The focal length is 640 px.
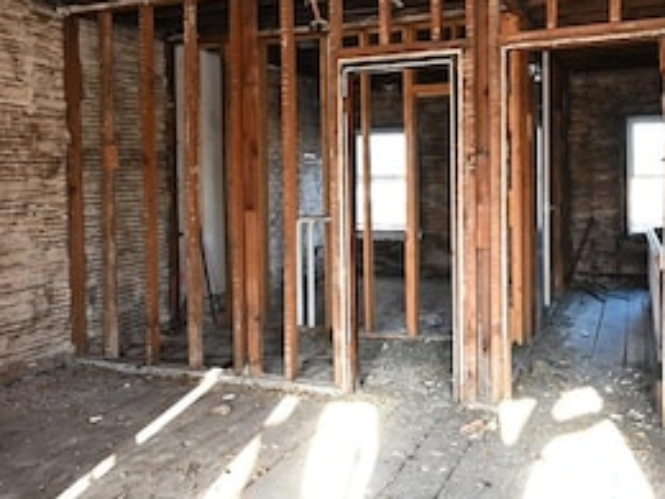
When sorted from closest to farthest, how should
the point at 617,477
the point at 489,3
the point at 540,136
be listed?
1. the point at 617,477
2. the point at 489,3
3. the point at 540,136

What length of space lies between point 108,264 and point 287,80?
2.09m

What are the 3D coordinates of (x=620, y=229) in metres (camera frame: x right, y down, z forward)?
(3.82, -0.29, 7.99)

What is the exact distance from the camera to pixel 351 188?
4.63 meters

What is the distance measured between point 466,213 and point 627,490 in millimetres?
1682

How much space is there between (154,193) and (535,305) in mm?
3406

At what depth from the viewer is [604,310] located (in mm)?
6478

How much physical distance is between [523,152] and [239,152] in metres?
2.11

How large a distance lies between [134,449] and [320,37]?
278cm

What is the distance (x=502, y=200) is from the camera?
369 centimetres

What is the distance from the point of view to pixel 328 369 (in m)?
4.68

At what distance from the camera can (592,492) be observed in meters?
2.77

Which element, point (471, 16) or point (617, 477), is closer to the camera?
point (617, 477)

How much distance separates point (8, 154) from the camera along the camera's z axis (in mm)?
4646

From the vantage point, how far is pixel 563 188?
763 centimetres

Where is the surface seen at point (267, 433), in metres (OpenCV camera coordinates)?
(-0.32, 0.99, 3.67)

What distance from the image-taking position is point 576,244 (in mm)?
8234

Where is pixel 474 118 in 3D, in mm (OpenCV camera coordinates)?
(873, -791, 3688)

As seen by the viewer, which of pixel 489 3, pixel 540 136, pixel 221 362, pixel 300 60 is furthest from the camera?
pixel 300 60

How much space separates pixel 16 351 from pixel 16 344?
0.05 m

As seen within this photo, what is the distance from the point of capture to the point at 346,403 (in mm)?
4095

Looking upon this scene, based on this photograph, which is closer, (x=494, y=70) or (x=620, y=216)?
(x=494, y=70)
